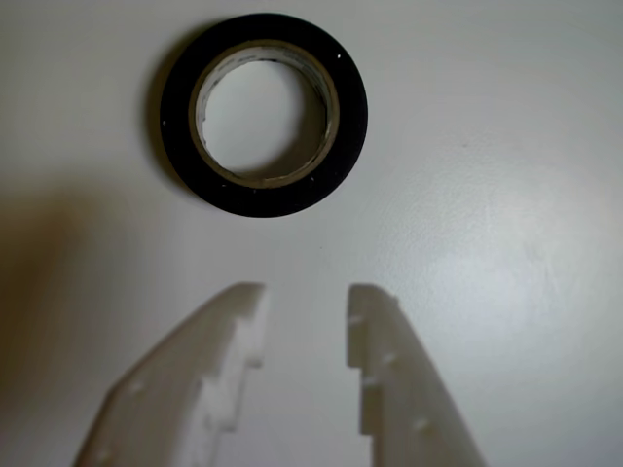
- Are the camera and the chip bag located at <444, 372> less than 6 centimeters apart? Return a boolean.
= Not in frame.
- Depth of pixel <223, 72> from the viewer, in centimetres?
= 15.8
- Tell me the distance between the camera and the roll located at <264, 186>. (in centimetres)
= 15.1
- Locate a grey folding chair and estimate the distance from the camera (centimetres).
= Not in this picture.
